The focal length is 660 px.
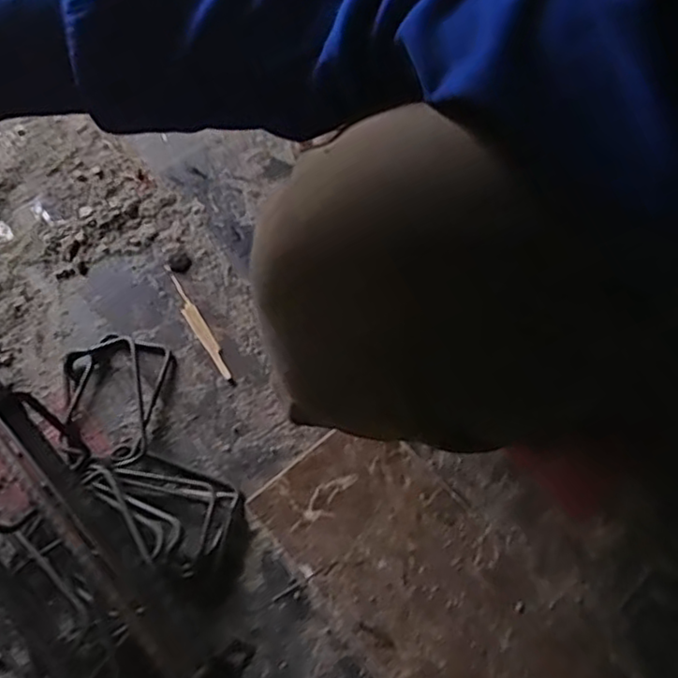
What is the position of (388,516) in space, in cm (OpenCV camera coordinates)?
(4.0, 14.6, 53.5)

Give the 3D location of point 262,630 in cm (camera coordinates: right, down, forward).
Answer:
(-5.8, 22.1, 49.4)

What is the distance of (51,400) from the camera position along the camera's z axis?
579mm

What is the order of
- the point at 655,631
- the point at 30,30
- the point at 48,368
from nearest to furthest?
the point at 30,30 → the point at 655,631 → the point at 48,368

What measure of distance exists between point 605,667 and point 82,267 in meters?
0.580

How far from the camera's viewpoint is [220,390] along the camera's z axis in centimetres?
59.4

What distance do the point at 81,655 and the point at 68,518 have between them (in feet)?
0.335

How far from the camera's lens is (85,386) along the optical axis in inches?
23.21

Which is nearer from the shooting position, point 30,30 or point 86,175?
point 30,30

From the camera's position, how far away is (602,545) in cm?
52.8

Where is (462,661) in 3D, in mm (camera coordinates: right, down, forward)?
(91, 239, 480)

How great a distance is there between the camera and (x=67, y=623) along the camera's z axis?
0.498m

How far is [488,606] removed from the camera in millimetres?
501

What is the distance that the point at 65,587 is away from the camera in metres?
0.492

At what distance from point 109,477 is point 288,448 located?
147 mm

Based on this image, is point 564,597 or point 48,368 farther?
point 48,368

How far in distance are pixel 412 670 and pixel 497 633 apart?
70mm

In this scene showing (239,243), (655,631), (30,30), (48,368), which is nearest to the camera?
(30,30)

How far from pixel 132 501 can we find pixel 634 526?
407 mm

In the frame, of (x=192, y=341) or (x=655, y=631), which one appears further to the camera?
(x=192, y=341)

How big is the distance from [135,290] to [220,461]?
0.199m

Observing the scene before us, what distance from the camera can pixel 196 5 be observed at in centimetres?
29.8

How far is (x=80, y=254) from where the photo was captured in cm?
66.6
